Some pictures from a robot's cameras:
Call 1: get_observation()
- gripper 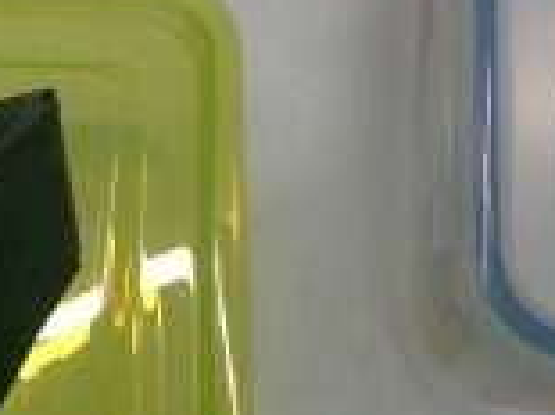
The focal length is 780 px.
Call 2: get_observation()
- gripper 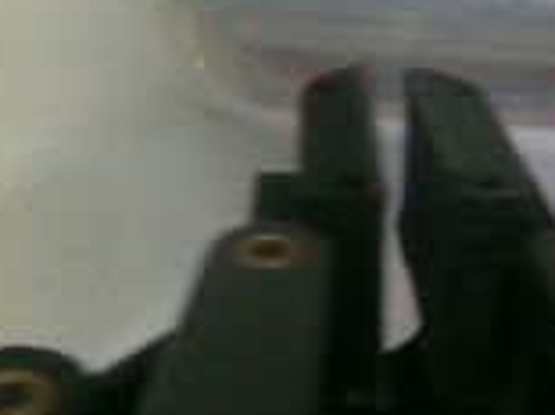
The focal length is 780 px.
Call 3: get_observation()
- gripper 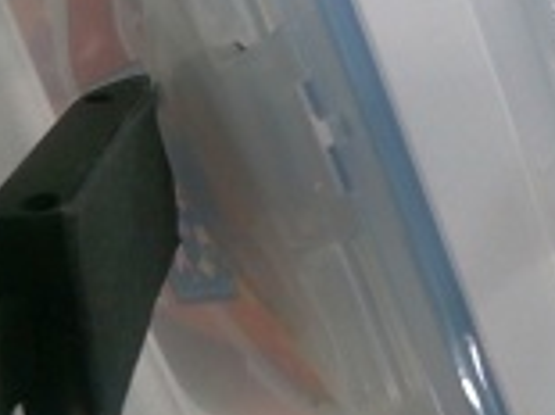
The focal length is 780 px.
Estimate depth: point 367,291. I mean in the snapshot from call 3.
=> Approx. 8.9 cm.
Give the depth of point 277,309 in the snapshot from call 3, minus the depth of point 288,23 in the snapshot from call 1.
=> -12.9 cm.
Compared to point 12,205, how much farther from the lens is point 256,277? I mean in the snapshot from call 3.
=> Approx. 3.1 cm.
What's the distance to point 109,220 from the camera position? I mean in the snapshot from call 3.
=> Approx. 7.9 cm.
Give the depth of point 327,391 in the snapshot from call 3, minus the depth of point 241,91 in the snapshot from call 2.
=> -4.3 cm.
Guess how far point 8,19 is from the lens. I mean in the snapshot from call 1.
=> Approx. 17.3 cm.
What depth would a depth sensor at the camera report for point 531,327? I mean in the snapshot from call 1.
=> Approx. 14.3 cm.
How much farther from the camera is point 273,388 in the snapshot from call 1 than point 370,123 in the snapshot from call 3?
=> 10.8 cm.
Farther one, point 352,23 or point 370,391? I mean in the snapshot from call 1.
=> Point 352,23.
